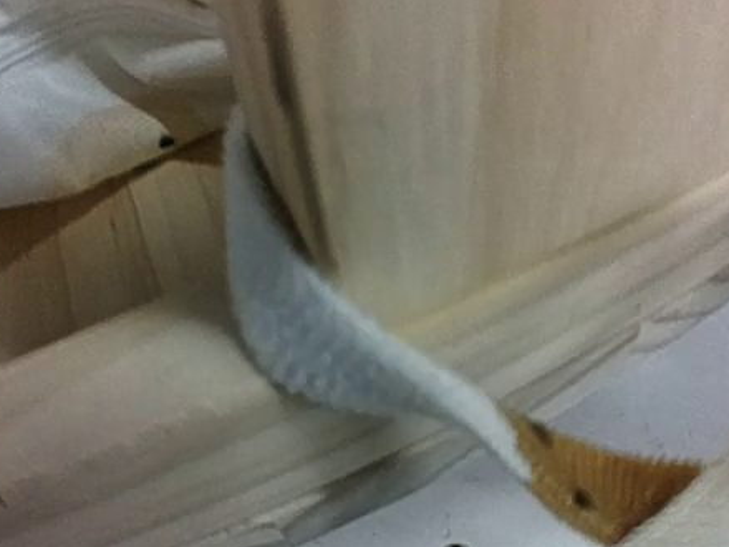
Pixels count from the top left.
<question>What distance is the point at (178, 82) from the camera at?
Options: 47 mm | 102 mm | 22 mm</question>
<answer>102 mm</answer>
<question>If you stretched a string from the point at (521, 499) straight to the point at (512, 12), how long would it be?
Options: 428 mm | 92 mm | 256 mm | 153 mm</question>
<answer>153 mm</answer>
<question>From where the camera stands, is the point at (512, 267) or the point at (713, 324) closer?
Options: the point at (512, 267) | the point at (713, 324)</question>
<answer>the point at (512, 267)</answer>
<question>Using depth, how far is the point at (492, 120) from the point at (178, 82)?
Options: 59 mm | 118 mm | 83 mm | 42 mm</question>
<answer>83 mm</answer>
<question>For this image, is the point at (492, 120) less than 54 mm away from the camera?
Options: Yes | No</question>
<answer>Yes</answer>
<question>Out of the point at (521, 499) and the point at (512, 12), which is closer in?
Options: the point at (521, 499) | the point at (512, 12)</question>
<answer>the point at (512, 12)</answer>
